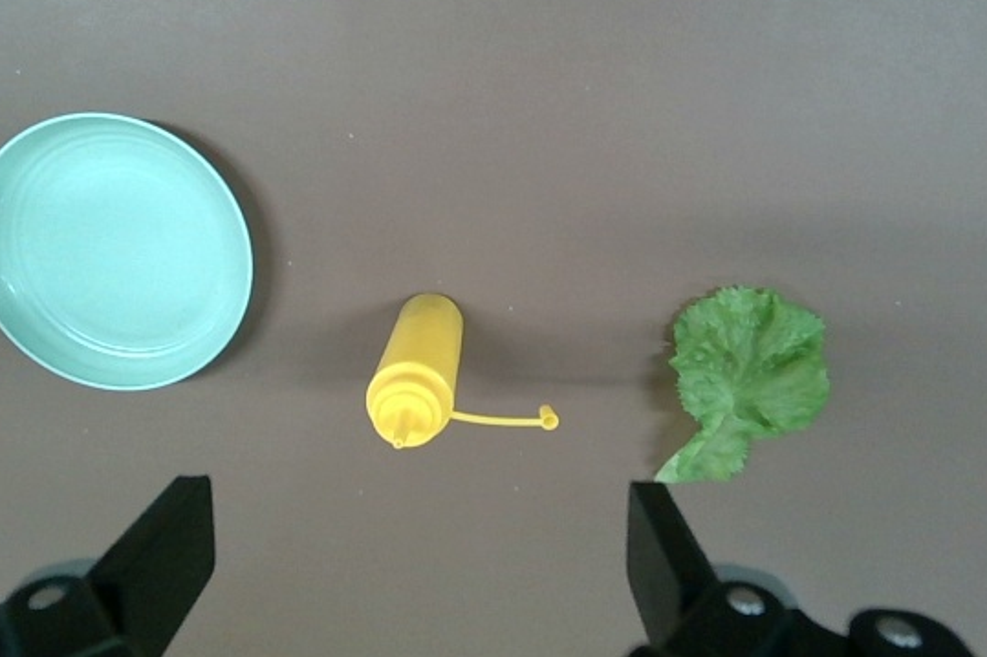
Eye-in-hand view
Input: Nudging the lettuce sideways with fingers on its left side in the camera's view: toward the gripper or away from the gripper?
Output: away from the gripper
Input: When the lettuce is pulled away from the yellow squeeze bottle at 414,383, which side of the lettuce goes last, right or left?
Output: left
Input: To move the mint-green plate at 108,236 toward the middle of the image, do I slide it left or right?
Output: right
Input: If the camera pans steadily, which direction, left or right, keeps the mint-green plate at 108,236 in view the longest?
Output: left
